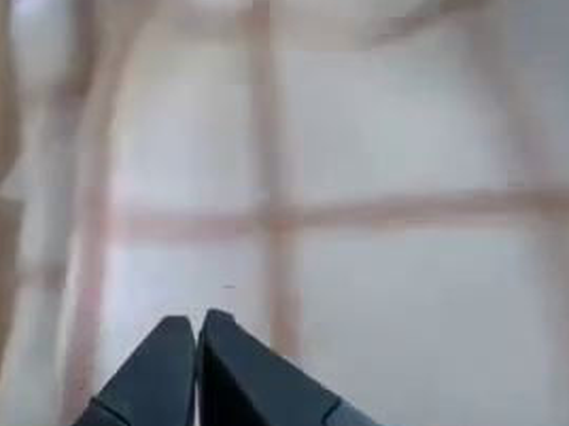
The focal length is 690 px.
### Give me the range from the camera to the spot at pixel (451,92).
About 25.5 centimetres

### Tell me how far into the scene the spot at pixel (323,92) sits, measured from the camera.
About 26.8 centimetres

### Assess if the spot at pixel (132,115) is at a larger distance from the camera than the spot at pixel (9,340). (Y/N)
Y

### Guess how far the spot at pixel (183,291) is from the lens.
About 23.3 centimetres

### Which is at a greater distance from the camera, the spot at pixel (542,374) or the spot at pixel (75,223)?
The spot at pixel (75,223)

